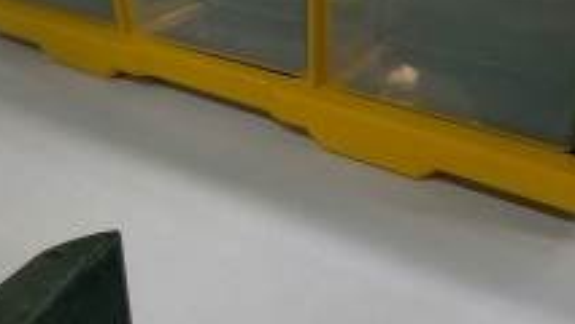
1. What's the depth of point (225, 114) in this frame? (in centimeters)
30.4
2. Does point (31, 68) sit beyond the 15 centimetres mark from the camera?
yes
3. please estimate depth for point (174, 198)
(in centimeters)
24.4
4. What distance is point (168, 241) from the camera at? (in centimeters)
22.1
5. Depth to point (44, 171), please. (in centimeters)
26.4
